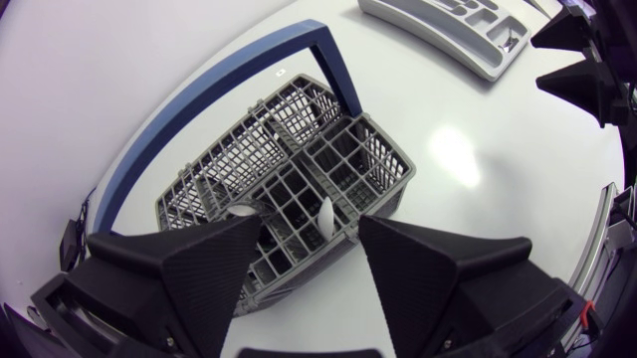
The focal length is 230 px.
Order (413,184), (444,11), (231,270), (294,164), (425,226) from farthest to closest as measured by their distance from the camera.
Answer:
(444,11) → (413,184) → (425,226) → (294,164) → (231,270)

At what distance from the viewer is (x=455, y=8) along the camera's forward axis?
319 mm

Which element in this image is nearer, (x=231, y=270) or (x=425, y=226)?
(x=231, y=270)

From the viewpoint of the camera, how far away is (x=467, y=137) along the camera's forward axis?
0.829 feet

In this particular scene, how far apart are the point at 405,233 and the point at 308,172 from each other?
0.11 m

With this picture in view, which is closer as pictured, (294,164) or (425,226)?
(294,164)

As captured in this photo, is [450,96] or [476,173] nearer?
[476,173]

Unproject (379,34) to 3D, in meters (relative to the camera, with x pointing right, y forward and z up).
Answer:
(0.140, 0.382, 0.254)

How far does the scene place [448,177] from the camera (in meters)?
0.24

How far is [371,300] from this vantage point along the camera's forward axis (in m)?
0.21

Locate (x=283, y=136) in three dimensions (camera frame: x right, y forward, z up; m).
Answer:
(-0.022, 0.189, 0.022)

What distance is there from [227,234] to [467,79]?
39.4 cm

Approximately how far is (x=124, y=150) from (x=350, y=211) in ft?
2.25

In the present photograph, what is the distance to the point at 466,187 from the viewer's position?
0.23 meters

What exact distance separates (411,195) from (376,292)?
0.399 ft

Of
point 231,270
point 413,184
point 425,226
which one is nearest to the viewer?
point 231,270

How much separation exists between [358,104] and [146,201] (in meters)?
0.46

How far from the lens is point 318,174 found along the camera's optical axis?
6.49 inches

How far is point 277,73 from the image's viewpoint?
0.41 metres

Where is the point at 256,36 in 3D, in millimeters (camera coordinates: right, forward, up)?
(-137, 509, 326)

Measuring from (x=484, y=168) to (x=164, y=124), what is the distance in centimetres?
32.7

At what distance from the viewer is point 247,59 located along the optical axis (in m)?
0.09

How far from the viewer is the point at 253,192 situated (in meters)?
0.17
